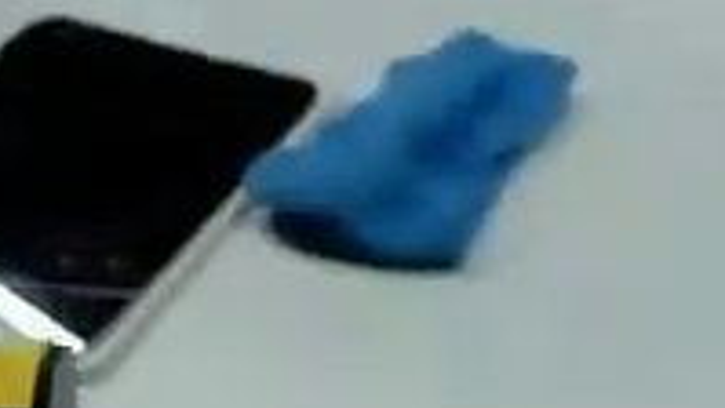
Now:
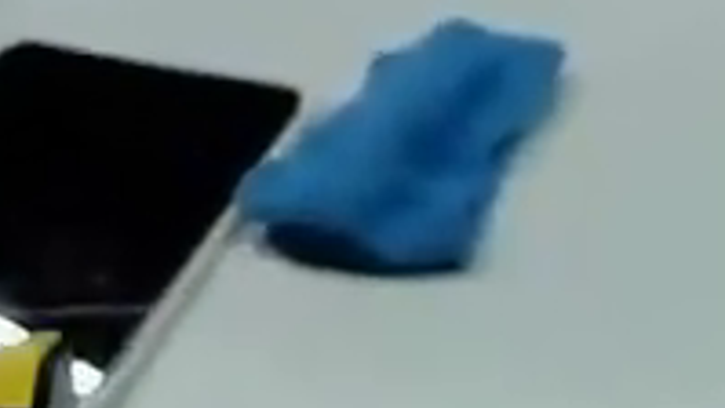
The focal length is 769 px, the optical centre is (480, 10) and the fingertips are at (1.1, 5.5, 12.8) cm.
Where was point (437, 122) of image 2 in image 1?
[444, 128]
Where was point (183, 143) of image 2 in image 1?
[198, 126]
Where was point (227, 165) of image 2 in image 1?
[239, 150]
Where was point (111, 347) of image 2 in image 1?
[111, 311]
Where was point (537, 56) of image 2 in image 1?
[548, 72]
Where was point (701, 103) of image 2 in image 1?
[705, 129]
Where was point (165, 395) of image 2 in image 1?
[162, 367]
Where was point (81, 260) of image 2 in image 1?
[91, 233]
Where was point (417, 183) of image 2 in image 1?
[421, 184]
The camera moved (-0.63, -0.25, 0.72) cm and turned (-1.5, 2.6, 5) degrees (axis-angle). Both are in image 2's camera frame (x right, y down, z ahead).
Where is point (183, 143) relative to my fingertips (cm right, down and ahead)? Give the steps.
Match in image 1: (198, 126)
Lens distortion: too large to triangulate
Depth by eye: about 29.6 cm
Right of the camera: about -12.2 cm
Down from the camera: about 5.5 cm
Offset = (right, down, depth) - fingertips = (-12.2, 5.5, 29.6) - (1.1, 5.5, 12.8) = (-13.3, 0.0, 16.8) cm
Between the fingers? no
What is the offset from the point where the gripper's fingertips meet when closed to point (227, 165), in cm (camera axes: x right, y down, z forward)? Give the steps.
Match in image 1: (239, 150)
Lens distortion: too large to triangulate
Depth by eye: about 28.0 cm
Right of the camera: about -9.7 cm
Down from the camera: about 6.0 cm
Offset = (right, down, depth) - fingertips = (-9.7, 6.0, 28.0) - (1.1, 5.5, 12.8) = (-10.8, 0.5, 15.2) cm
Between the fingers? no
